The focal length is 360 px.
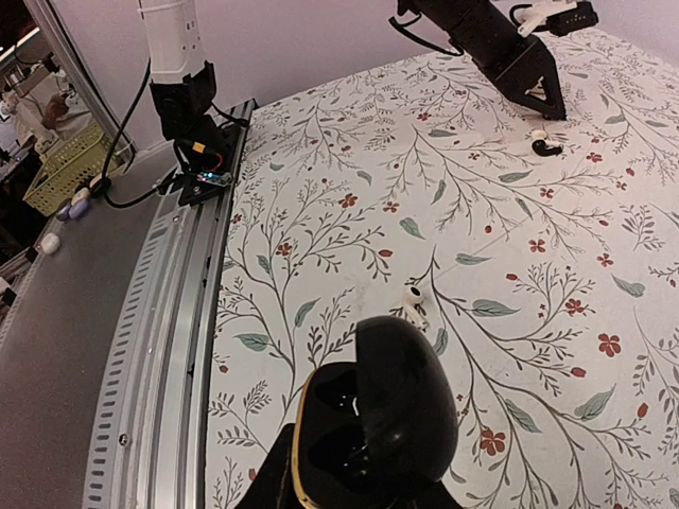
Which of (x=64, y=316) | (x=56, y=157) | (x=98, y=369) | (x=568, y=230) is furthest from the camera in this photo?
(x=56, y=157)

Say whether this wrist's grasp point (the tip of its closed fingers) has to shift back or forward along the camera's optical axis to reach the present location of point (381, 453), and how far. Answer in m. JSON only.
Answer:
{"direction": "back", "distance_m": 0.035}

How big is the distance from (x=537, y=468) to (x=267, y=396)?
0.578ft

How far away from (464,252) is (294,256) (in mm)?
145

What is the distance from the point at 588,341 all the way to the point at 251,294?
258 mm

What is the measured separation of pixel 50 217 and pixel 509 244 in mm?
962

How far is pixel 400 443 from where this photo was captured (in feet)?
0.194

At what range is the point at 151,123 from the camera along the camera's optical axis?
2.122 feet

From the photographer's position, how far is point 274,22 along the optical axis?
55.2cm

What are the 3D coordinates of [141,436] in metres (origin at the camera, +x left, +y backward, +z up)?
(0.159, -0.233, -0.147)

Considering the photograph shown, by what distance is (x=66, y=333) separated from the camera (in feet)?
1.161

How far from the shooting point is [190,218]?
1.374 feet

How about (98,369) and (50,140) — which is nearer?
(98,369)

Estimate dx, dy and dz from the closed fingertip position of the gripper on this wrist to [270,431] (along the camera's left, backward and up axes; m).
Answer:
(0.047, -0.120, -0.064)

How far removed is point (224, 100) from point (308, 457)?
71.4 centimetres

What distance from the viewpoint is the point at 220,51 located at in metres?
0.579

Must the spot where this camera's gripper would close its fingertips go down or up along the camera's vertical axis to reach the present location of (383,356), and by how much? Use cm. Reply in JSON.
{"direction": "up", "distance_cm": 3.0}

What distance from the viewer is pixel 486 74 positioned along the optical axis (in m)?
0.307

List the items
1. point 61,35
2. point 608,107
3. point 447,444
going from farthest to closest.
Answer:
point 61,35 > point 608,107 > point 447,444

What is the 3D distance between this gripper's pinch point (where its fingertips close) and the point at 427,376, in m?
0.039

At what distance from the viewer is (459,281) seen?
247 mm

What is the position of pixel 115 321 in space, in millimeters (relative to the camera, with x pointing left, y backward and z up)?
(245, -337, -76)

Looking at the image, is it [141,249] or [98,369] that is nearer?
[98,369]

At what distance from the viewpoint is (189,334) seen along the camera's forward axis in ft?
0.960

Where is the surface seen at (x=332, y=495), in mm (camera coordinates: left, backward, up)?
(2, -60, -48)

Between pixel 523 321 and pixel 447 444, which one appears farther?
pixel 523 321

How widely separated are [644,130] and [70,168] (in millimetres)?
1020
